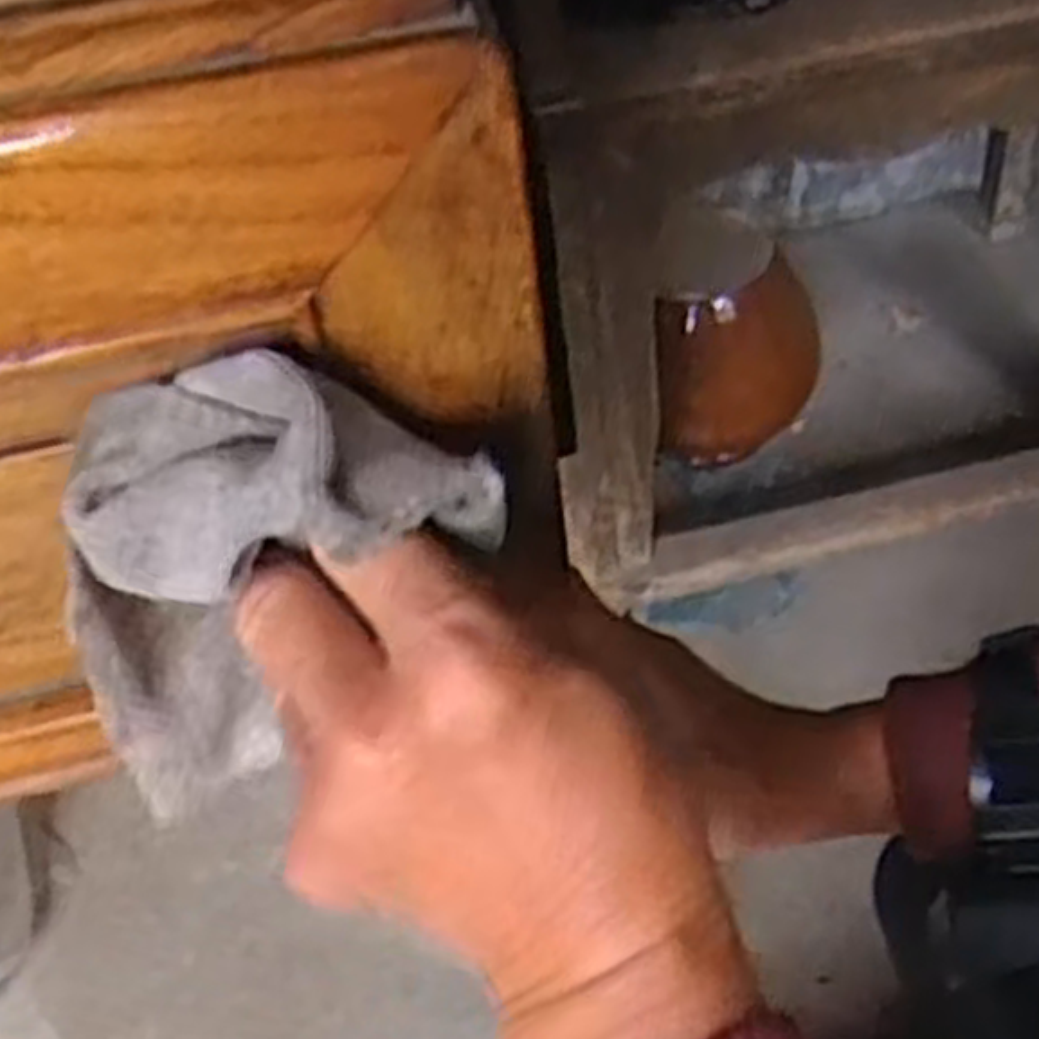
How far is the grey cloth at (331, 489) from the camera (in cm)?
33.6
